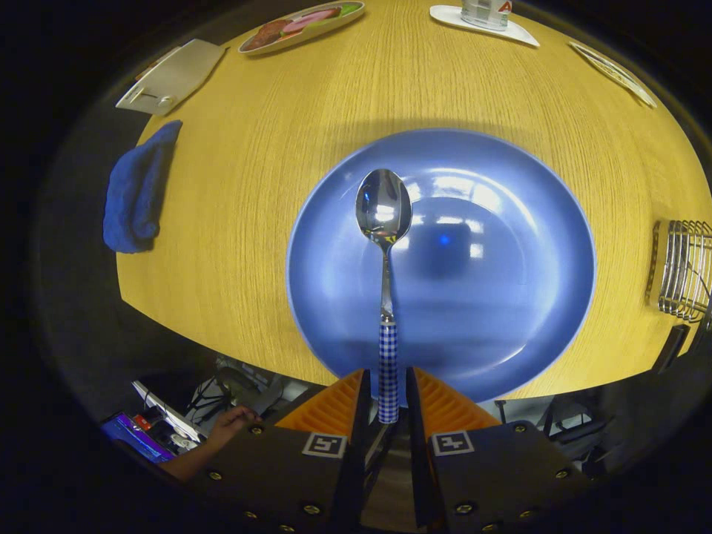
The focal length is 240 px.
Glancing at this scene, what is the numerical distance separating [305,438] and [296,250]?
4.84 inches

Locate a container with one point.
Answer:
(484, 19)

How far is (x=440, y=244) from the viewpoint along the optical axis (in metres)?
0.155

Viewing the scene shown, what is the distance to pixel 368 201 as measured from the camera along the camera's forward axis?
14.9 centimetres

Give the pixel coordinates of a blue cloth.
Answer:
[136, 189]

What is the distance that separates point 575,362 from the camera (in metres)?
0.133

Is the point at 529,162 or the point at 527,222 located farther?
the point at 527,222

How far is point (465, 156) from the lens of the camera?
5.36 inches

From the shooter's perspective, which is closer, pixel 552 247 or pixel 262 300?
pixel 552 247

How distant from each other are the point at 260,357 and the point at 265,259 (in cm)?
11.5

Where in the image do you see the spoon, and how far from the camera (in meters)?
[385, 245], 0.157 meters

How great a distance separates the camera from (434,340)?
161mm

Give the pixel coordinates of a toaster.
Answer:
[171,76]

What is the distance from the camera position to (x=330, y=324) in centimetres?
17.0

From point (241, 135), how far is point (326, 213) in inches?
6.36

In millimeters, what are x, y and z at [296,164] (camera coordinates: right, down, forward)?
(-53, -98, 184)

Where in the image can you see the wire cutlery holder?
(689, 271)

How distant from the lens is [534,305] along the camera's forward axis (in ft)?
0.445

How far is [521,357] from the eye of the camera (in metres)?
0.133

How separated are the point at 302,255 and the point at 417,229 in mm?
80

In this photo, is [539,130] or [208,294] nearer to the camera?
[539,130]

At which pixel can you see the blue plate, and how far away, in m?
(503, 296), 0.145 m

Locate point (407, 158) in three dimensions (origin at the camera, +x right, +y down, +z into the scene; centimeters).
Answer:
(3.2, -8.4, 14.6)
